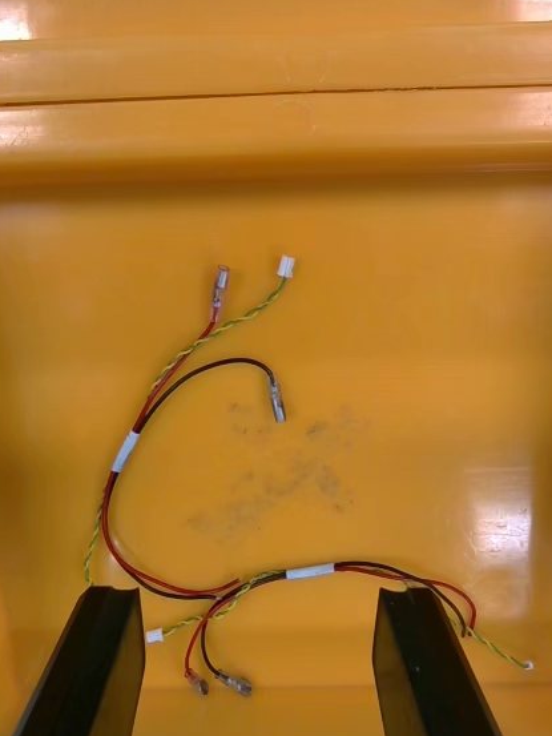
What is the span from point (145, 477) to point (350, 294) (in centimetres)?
12.6

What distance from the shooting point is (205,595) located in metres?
0.268

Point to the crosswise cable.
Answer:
(310,570)

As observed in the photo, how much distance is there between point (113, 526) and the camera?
0.254 m

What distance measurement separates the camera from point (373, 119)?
5.51 inches

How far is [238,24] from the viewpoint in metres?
0.186

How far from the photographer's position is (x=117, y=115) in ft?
0.453

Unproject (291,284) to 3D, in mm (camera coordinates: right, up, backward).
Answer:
(7, 35, -218)

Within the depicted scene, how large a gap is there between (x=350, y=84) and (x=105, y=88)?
6.6cm

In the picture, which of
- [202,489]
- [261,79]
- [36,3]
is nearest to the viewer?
[261,79]

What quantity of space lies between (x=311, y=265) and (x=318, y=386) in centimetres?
5.3

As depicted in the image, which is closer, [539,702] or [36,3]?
[36,3]

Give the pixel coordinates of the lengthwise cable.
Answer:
(124, 454)

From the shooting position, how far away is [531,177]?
0.679ft

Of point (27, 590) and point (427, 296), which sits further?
point (27, 590)

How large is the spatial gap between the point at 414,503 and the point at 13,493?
0.191 meters

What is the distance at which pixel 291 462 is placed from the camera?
24.5 centimetres

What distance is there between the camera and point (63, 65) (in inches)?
5.29

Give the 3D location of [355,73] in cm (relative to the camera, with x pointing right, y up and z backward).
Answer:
(2.1, 7.8, -13.6)
